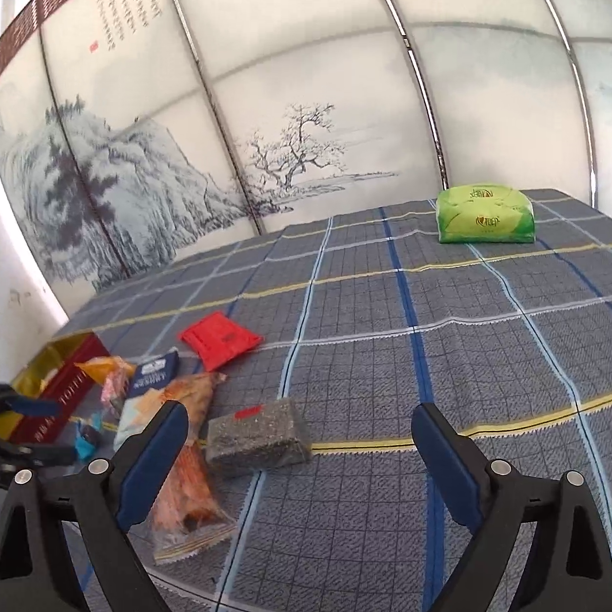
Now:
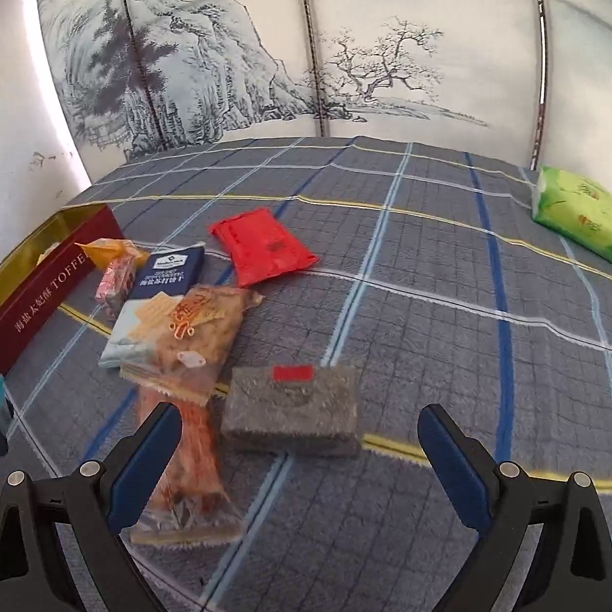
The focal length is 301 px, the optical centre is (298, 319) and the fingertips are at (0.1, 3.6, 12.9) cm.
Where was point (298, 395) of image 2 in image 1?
[253, 424]
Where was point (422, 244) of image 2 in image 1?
[342, 301]
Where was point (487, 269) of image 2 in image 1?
[398, 300]
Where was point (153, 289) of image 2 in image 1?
[144, 388]
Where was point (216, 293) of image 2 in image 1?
[191, 379]
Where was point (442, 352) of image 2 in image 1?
[363, 373]
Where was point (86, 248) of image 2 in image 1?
[84, 367]
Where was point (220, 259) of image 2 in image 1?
[191, 358]
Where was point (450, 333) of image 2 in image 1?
[370, 358]
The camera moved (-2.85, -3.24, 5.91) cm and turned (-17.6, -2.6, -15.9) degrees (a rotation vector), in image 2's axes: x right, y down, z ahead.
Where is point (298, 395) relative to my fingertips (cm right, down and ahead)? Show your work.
Same point in image 1: (253, 424)
Lens distortion: small
Corrected for the turn = (253, 424) rotated by (17.6, 2.6, 15.9) degrees = (256, 315)
Parallax in y = 315 − 395 = -80 px
Pixels from centre = 315 − 319 = -4 px
Depth = (focal length × move down − pixels from centre × move ahead) ÷ parallax = (301 × (-3.24) − (-4) × 5.91) ÷ (-80) = (-975.24 − (-23.64)) ÷ (-80) = -951.6 ÷ (-80) = 11.9 cm
Right of the camera = (x − centre x) × depth ÷ focal length = (298 − 298) × 11.9 ÷ 301 = 0.0 cm
Down from the camera = (y − centre y) × depth ÷ focal length = (395 − 319) × 11.9 ÷ 301 = 3.0 cm
From the fingertips = (right, down, depth) − fingertips = (0.0, 3.0, 11.9) − (0.1, 3.6, 12.9) = (-0.1, -0.6, -1.0) cm
Between the fingers? yes
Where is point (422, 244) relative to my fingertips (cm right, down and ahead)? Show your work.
Same point in image 1: (342, 301)
Lens distortion: too large to triangulate
Estimated depth ≈ 23.0 cm
Right of the camera ≈ 10.3 cm
Down from the camera ≈ -6.3 cm
From the fingertips = (right, down, depth) − fingertips = (10.3, -6.3, 23.0) − (0.1, 3.6, 12.9) = (10.2, -9.9, 10.1) cm
Between the fingers? no
